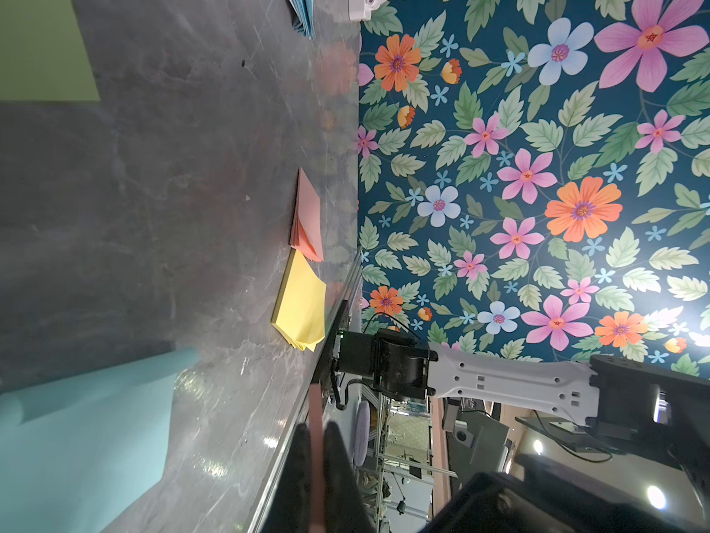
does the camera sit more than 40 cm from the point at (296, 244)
no
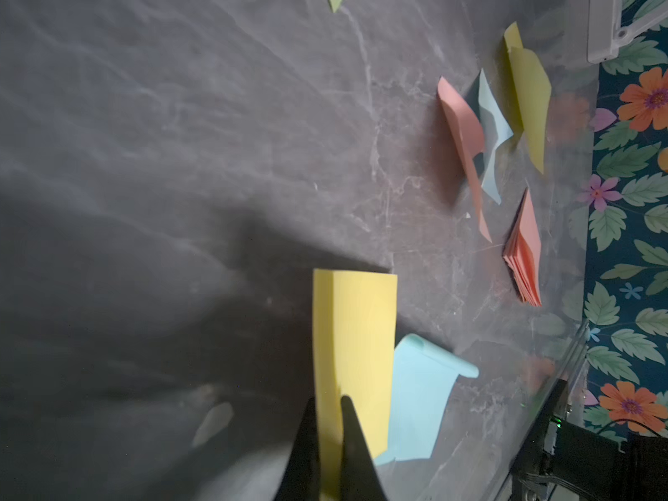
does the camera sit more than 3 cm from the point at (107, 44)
yes
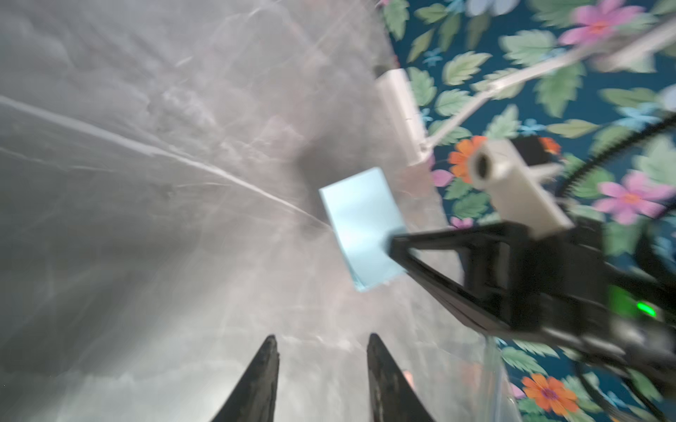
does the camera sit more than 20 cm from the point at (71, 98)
no
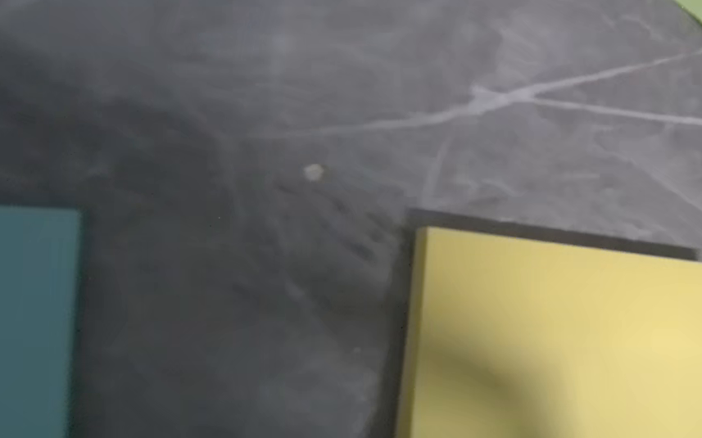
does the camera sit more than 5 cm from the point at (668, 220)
yes
